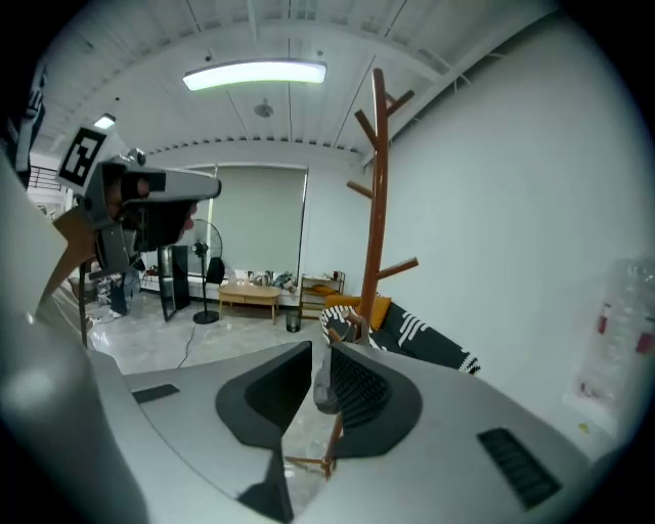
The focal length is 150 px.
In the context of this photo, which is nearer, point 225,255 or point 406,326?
point 406,326

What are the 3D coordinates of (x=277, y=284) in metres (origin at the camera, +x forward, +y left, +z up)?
(2.582, 0.834, -0.353)

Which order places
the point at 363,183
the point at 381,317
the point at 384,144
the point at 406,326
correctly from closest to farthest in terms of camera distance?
1. the point at 384,144
2. the point at 406,326
3. the point at 381,317
4. the point at 363,183

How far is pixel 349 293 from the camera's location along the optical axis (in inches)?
109.09

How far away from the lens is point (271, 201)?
2.543 meters

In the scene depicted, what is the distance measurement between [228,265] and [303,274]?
138.9 cm

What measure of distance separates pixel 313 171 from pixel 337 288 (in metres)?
2.059

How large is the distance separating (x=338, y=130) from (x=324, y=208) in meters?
1.254

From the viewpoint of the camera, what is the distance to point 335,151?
235.0 centimetres

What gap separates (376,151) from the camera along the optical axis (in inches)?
11.21

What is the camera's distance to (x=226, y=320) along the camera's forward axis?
1.933 m

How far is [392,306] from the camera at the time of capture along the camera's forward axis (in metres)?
1.586

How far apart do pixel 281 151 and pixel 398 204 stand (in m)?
2.071

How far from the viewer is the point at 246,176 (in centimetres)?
240.2

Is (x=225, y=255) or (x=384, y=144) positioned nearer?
(x=384, y=144)

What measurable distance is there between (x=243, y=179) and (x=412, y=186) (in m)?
2.711

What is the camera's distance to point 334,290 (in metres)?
2.443

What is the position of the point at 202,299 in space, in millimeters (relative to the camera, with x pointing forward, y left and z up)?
(2303, 2227, -643)

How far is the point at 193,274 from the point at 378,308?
2979mm

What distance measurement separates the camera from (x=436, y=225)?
3.814 feet

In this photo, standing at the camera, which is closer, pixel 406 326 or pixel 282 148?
pixel 406 326

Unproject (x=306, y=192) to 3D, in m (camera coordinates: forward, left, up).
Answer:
(2.514, 0.341, 1.218)

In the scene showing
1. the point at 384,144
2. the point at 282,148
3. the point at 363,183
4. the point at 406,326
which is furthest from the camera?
the point at 363,183
